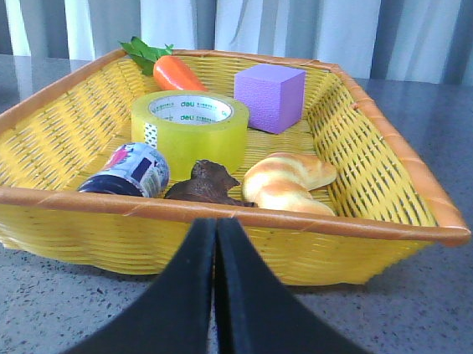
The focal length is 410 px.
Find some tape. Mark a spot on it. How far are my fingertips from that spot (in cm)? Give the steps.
Where the fingertips would meet: pixel (225, 260), depth ≈ 11.7 cm
Tape: pixel (190, 130), depth ≈ 33.8 cm
Ahead = object depth - fingertip depth = 33.8 - 11.7 = 22.1 cm
Right of the fingertips ≈ -2.3 cm
Down from the fingertips ≈ -4.6 cm
Straight-line distance = √(ahead² + right² + down²) = √(22.1² + (-2.3)² + (-4.6)²) = 22.7 cm
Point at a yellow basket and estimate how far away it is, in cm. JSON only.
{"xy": [385, 145], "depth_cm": 30.7}
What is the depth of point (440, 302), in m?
0.260
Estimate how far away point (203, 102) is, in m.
0.422
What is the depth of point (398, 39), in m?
0.712
